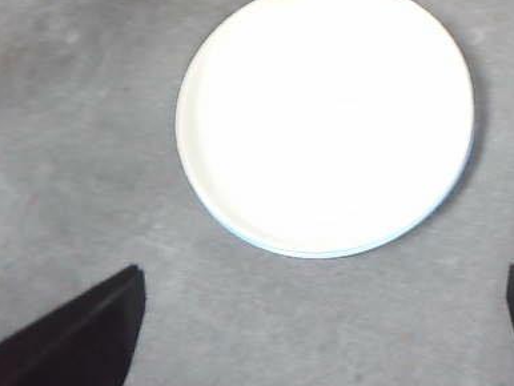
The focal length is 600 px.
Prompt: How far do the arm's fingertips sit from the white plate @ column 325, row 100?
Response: About 33.1 centimeters straight-line.

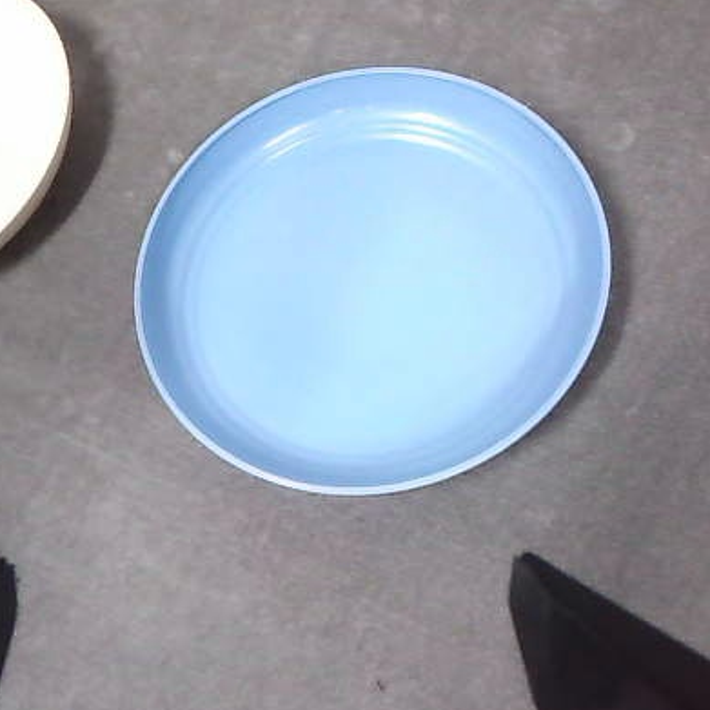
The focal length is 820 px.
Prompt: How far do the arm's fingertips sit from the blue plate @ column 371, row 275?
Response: About 26.5 centimeters straight-line.

